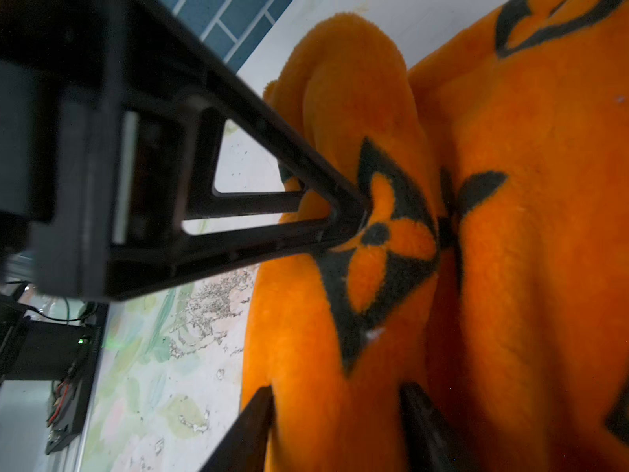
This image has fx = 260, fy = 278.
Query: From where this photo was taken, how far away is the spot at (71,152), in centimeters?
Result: 5.3
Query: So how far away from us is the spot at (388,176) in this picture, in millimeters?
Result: 93
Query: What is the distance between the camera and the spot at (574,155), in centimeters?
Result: 8.0
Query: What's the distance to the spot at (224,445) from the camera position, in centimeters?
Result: 6.9
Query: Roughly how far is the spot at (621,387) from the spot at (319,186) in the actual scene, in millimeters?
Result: 101
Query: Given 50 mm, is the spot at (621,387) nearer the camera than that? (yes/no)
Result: No
